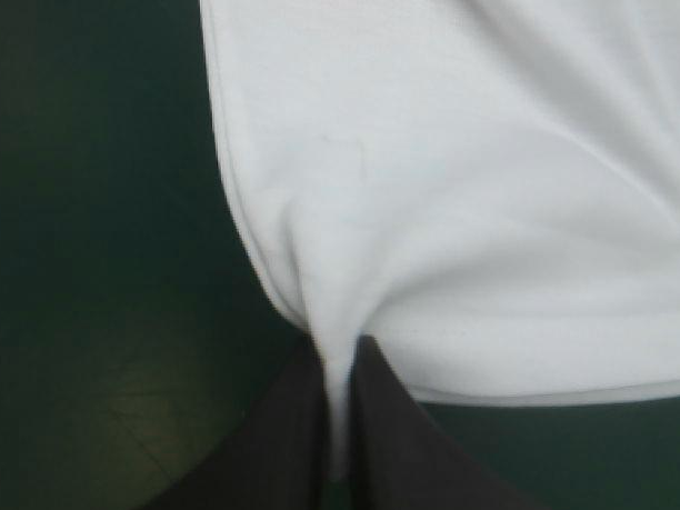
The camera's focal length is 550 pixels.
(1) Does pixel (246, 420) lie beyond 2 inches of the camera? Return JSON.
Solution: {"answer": true}
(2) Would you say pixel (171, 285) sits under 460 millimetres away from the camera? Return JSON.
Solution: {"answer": true}
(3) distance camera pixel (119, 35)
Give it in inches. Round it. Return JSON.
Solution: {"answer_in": 8}
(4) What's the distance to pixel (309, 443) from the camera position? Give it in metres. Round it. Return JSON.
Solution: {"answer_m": 0.08}
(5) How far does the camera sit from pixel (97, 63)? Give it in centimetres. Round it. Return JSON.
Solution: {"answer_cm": 20}
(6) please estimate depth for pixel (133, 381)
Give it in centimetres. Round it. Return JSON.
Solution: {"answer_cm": 20}
